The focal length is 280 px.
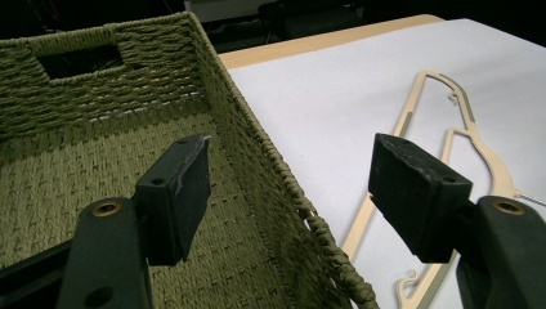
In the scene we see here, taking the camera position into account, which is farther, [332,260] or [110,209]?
[332,260]

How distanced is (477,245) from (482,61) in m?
0.561

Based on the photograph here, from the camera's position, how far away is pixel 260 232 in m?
0.253

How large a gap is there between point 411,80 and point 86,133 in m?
0.472

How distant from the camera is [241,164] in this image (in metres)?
0.257

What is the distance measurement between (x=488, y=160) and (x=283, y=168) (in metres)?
0.294

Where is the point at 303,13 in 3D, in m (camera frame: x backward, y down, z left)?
(-1.138, -0.578, -0.123)

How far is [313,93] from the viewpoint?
1.371 ft

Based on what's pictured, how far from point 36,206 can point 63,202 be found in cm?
2.5

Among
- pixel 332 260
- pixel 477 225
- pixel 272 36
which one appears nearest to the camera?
pixel 477 225

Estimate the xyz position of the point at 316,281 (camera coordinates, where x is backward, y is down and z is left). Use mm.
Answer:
(-148, 67, -23)

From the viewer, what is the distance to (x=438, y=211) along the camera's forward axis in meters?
0.073

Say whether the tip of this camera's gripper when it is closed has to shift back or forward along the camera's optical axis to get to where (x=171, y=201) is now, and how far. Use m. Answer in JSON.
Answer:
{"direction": "back", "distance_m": 0.041}

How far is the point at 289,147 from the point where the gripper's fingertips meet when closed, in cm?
22.5

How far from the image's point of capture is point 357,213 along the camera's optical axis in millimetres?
274

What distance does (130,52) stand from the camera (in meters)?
0.327

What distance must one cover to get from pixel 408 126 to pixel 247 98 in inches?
8.82

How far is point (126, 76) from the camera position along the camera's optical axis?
0.343 m

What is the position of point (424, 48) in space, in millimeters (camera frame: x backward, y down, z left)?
(-519, -199, -283)

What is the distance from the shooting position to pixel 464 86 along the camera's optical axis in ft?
1.406

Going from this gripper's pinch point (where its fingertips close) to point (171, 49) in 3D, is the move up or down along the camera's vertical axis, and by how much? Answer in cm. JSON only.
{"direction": "up", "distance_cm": 13.7}

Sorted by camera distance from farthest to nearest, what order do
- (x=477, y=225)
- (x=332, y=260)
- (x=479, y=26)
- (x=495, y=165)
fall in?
1. (x=479, y=26)
2. (x=495, y=165)
3. (x=332, y=260)
4. (x=477, y=225)

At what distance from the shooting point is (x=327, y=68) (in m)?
0.468

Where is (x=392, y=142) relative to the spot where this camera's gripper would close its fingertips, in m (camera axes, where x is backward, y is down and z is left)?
(0.018, -0.012, -0.031)

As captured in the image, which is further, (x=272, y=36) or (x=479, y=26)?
(x=272, y=36)

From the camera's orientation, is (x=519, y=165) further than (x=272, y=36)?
No

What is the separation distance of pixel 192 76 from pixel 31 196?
0.223 meters
